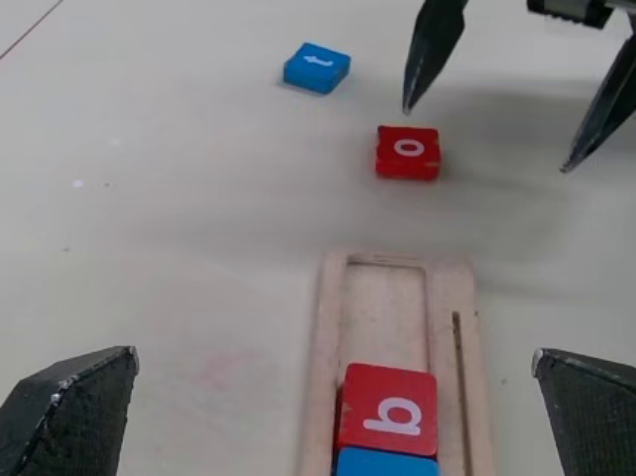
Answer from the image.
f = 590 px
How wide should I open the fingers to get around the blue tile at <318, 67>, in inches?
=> Around 1.2 in.
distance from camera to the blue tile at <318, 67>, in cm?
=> Around 31.8 cm.
